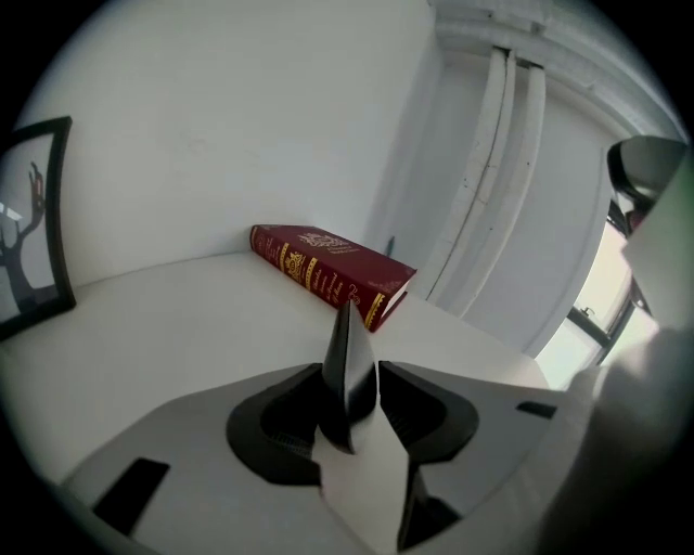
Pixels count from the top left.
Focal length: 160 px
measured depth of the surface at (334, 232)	50 centimetres
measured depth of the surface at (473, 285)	59 centimetres
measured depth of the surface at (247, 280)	21 centimetres
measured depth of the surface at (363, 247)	34 centimetres
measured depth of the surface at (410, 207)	83 centimetres
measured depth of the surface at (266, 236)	25 centimetres
